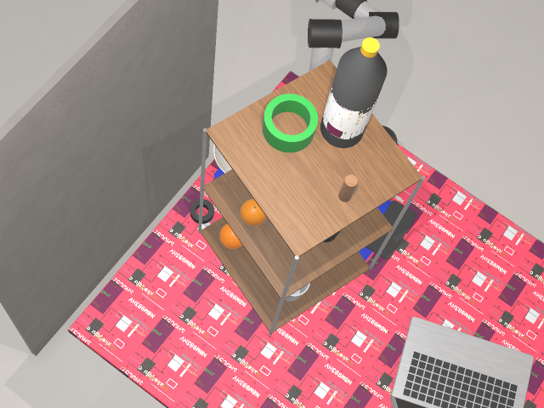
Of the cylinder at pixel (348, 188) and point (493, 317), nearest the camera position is the cylinder at pixel (348, 188).
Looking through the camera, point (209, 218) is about 2.37 m away.
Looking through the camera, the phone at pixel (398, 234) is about 2.41 m away.
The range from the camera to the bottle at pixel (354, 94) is 1.67 m.
